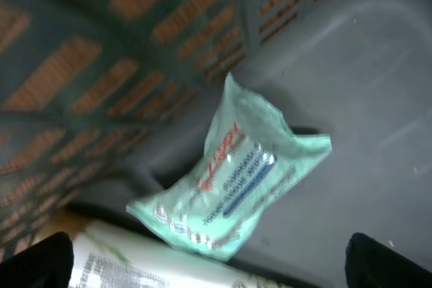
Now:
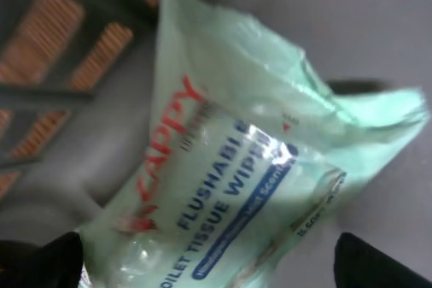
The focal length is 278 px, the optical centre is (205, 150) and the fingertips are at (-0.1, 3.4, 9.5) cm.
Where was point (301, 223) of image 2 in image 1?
[276, 191]
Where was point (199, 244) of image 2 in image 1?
[230, 199]
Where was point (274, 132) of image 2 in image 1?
[268, 149]
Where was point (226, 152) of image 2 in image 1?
[248, 157]
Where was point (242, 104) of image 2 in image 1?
[256, 136]
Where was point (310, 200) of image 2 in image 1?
[280, 180]
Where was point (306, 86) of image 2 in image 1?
[282, 129]
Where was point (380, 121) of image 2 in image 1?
[312, 149]
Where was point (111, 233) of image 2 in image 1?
[190, 190]
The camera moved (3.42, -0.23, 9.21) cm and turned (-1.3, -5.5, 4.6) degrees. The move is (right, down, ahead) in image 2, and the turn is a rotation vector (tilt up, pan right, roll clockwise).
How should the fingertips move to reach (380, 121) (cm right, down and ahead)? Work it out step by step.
In image 1: (312, 149)
Lens distortion: small
Corrected for the turn = (312, 149) rotated by (1.3, 5.5, -4.6) degrees = (343, 132)
Disparity in x = 343 - 380 = -37 px
Pixels from centre = 343 - 205 = 138 px
Depth = (focal length × move right - pixels from centre × move ahead) / disparity = (278 × 3.42 - 138 × 9.21) / (-37) = (950.76 - 1270.98) / (-37) = -320.22 / (-37) = 8.7 cm
Right of the camera = (x - centre x) × depth / focal length = (380 - 205) × 8.7 / 278 = 5.5 cm
Down from the camera = (y - centre y) × depth / focal length = (121 - 150) × 8.7 / 278 = -0.9 cm
From the fingertips = (right, down, depth) - fingertips = (5.5, -0.9, 8.7) - (-0.1, 3.4, 9.5) = (5.6, -4.3, -0.8) cm
Between the fingers? no
